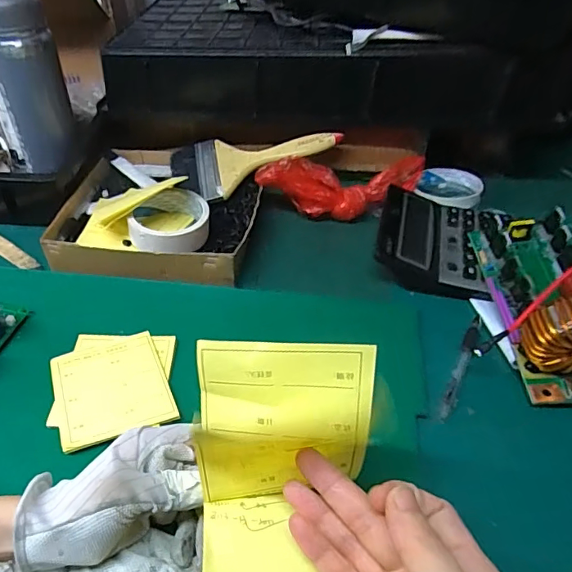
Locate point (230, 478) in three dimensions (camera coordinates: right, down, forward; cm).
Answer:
(-3.2, 10.9, 25.1)

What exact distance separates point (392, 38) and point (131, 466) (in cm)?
54.1

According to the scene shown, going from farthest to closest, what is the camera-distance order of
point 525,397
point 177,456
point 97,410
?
point 525,397
point 97,410
point 177,456

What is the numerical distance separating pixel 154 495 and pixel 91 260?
0.312 metres

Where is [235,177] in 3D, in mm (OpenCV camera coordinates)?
(-69, -128, 604)

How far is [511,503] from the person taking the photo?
343 millimetres

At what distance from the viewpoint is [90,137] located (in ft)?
2.087

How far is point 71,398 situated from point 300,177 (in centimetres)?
35.8

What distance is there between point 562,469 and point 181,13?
71.6 centimetres

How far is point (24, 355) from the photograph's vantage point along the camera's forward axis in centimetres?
41.7

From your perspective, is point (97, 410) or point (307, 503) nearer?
point (307, 503)

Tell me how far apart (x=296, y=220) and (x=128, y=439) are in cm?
39.0

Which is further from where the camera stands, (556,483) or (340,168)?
(340,168)

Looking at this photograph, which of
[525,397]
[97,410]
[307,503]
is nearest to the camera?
[307,503]

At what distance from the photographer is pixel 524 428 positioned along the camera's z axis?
39.6 centimetres

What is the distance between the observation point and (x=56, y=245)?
1.577 feet

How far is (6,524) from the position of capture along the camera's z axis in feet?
0.804

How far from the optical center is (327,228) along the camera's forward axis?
0.603 m

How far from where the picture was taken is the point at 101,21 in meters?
0.722

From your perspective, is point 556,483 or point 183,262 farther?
point 183,262

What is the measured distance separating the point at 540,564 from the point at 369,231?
38.3cm

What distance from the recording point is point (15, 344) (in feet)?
1.400

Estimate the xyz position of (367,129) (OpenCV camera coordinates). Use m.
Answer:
(0.086, -0.178, 0.625)
